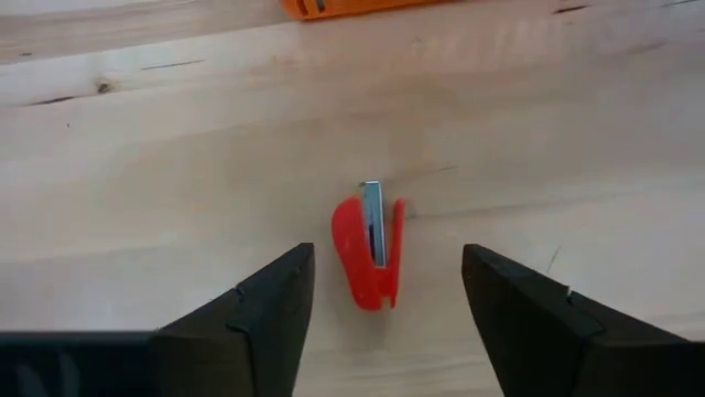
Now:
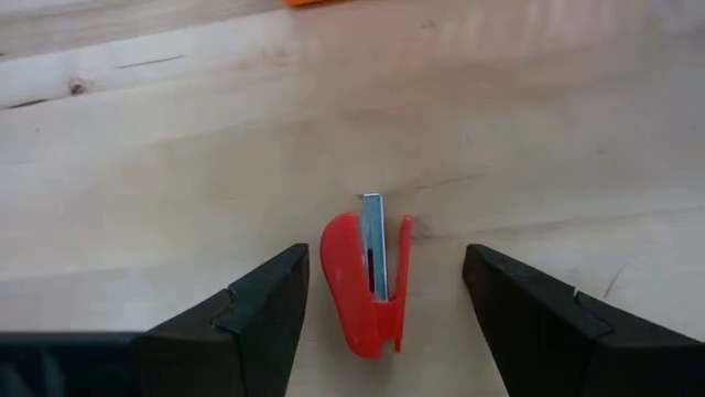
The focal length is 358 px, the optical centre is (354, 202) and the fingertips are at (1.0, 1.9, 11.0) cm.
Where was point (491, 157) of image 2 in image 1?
[466, 153]
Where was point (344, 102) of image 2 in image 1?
[344, 104]
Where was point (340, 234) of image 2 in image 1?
[347, 214]
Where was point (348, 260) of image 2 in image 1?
[354, 235]
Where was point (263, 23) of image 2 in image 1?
[275, 34]
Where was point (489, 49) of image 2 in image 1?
[466, 63]
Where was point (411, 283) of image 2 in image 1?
[404, 253]
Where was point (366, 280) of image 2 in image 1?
[368, 250]
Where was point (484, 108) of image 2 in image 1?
[460, 113]
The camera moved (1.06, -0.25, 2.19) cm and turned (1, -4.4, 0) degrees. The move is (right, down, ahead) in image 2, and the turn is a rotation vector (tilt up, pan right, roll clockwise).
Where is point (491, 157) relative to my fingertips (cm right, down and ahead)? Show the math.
Same point in image 1: (466, 153)
Lens distortion: small
Corrected for the turn = (466, 153) rotated by (-1, 4.4, 0) degrees = (497, 158)
Parallax in x = 497 - 491 = 6 px, too small to triangulate
Estimated depth: about 11.0 cm
Right of the camera = (x - centre x) * depth / focal length = (491 - 354) * 11.0 / 358 = 4.2 cm
Down from the camera = (y - centre y) * depth / focal length = (157 - 202) * 11.0 / 358 = -1.4 cm
From the fingertips = (right, down, depth) - fingertips = (4.2, -1.4, 11.0) - (1.0, 1.9, 11.0) = (3.2, -3.3, 0.0) cm
If I closed now, would that point be between the fingertips? no
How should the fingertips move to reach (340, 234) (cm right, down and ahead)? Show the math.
Same point in image 1: (347, 214)
Lens distortion: small
Corrected for the turn = (347, 214) rotated by (-1, 4.4, 0) degrees = (375, 220)
Parallax in x = 375 - 340 = 35 px
Pixels from centre = 375 - 354 = 21 px
Depth = (focal length * move right - pixels from centre * move ahead) / parallax = (358 * 1.06 - 21 * 2.19) / 35 = (379.48 - 45.99) / 35 = 333.49 / 35 = 9.5 cm
Right of the camera = (x - centre x) * depth / focal length = (340 - 354) * 9.5 / 358 = -0.4 cm
Down from the camera = (y - centre y) * depth / focal length = (234 - 202) * 9.5 / 358 = 0.8 cm
From the fingertips = (right, down, depth) - fingertips = (-0.4, 0.8, 9.5) - (1.0, 1.9, 11.0) = (-1.4, -1.1, -1.5) cm
If I closed now, would that point be between the fingertips? maybe
